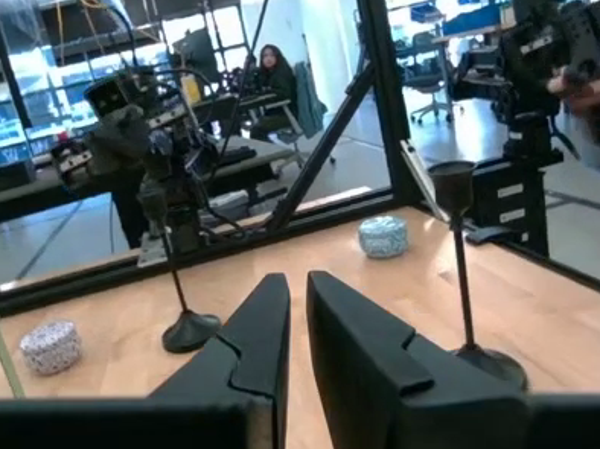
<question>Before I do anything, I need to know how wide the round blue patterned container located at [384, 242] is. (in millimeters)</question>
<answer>58</answer>
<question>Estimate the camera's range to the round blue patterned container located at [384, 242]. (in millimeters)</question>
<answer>616</answer>
